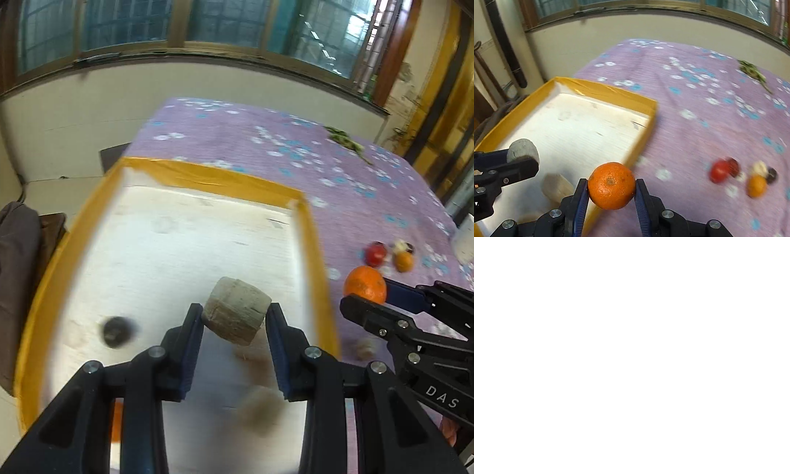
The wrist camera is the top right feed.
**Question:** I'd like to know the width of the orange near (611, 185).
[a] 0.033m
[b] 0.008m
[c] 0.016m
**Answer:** a

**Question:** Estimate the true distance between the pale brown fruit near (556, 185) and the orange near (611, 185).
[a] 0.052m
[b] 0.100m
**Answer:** b

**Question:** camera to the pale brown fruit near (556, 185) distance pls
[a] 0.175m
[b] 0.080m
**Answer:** a

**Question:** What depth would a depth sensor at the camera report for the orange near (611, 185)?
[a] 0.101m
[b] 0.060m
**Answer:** a

